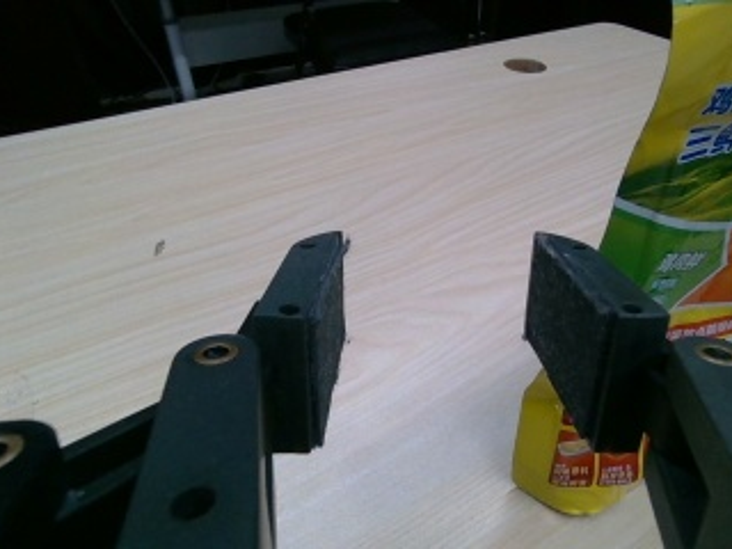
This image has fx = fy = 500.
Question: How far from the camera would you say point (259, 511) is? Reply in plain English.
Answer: In this image, the depth of point (259, 511) is roughly 50 millimeters.

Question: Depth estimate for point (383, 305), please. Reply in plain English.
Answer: From the look of it, point (383, 305) is 279 millimeters from the camera.

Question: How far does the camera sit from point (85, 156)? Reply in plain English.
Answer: Point (85, 156) lies at roughly 410 millimeters from the camera.

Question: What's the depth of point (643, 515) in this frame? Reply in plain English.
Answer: In camera coordinates, point (643, 515) has a depth of 188 millimeters.

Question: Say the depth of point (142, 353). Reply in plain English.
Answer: Along the camera's viewing axis, point (142, 353) is 258 millimeters out.

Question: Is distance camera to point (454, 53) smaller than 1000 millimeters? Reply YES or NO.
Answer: YES

